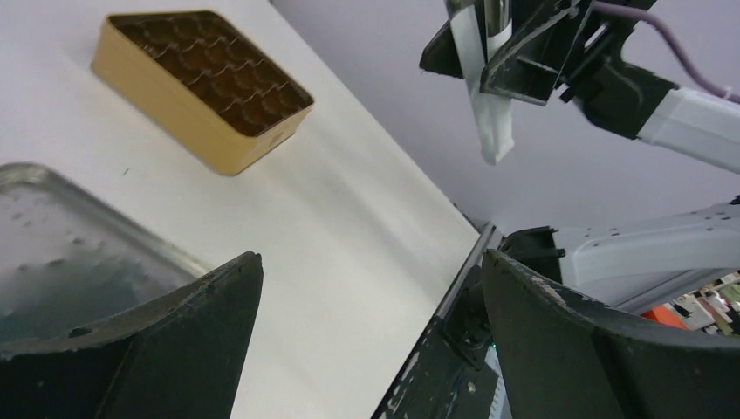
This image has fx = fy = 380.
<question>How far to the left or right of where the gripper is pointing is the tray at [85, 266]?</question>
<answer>left 20.1 centimeters</answer>
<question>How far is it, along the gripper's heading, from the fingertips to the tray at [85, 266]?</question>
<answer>5.7 centimeters</answer>
